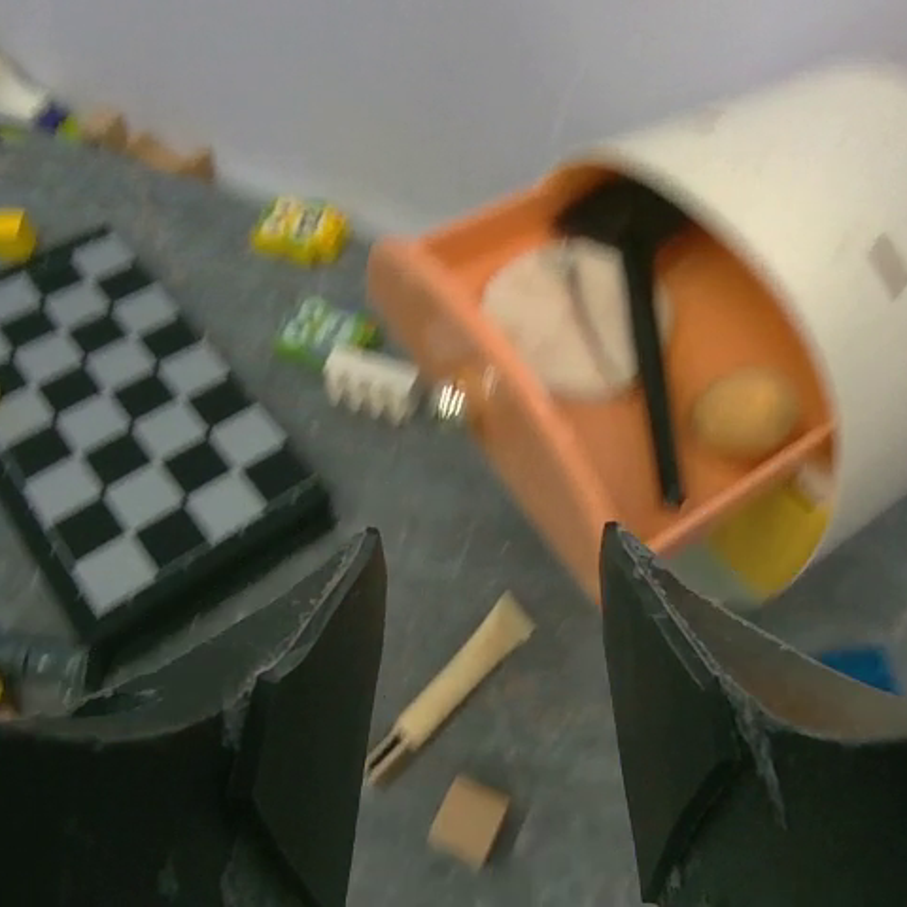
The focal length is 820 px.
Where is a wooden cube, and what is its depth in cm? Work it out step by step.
Position in the image: (467, 822)
Opposite edges: (440, 807), (497, 836)
Size in pixels = √((497 − 440)² + (836 − 807)²) = 64 px
Actual size ≈ 3.1 cm
Depth = focal length × actual size ÷ size in pixels = 820 × 3.1 ÷ 64 = 39.7 cm
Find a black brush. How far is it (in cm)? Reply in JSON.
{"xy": [618, 216], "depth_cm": 39.9}
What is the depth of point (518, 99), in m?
0.560
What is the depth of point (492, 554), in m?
0.517
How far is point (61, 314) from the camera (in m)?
0.572
